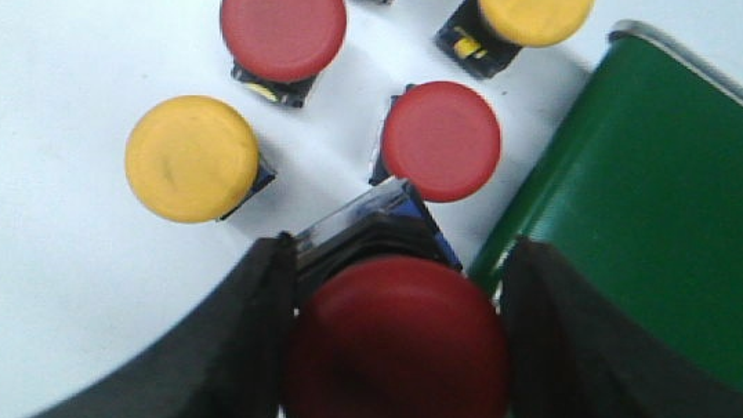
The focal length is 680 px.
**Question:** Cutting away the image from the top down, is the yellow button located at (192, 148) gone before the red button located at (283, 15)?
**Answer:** No

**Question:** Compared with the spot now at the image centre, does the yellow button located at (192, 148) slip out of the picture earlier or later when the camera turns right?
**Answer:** Earlier

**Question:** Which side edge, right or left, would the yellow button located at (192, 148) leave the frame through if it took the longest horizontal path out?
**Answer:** Right

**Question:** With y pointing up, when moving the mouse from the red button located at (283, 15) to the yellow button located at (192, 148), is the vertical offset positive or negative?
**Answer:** Negative

